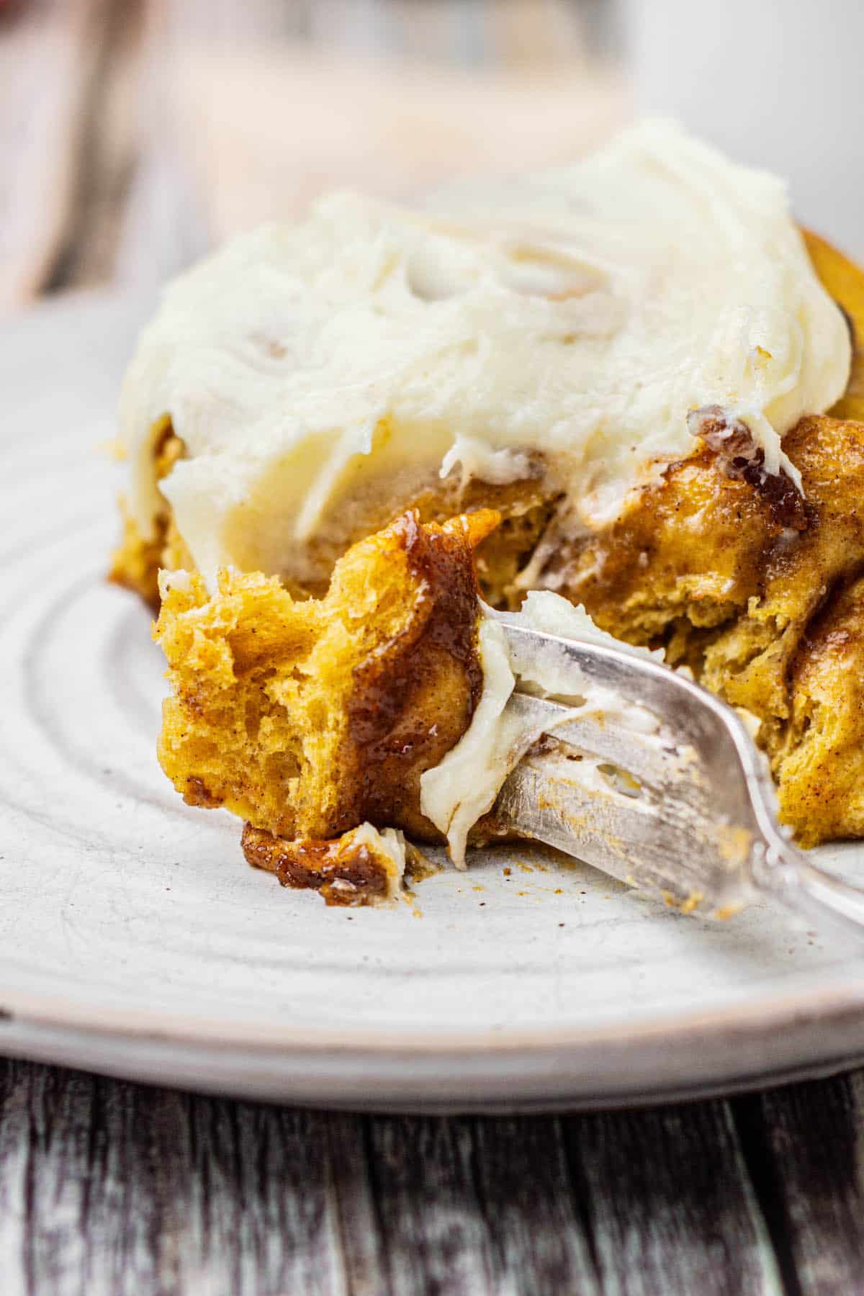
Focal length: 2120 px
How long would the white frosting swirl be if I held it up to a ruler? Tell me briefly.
Physically, the white frosting swirl is about 0.080 meters in length.
